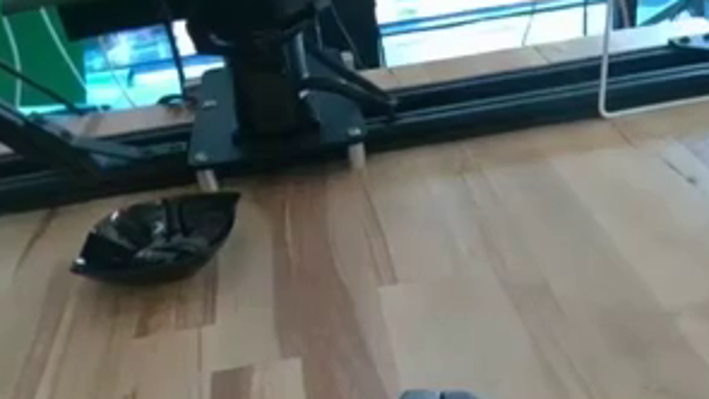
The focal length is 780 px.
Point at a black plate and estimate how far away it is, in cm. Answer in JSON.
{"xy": [157, 239], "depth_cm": 45.7}
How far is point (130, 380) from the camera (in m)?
0.381
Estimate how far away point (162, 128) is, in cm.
62.1
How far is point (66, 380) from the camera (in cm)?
38.7
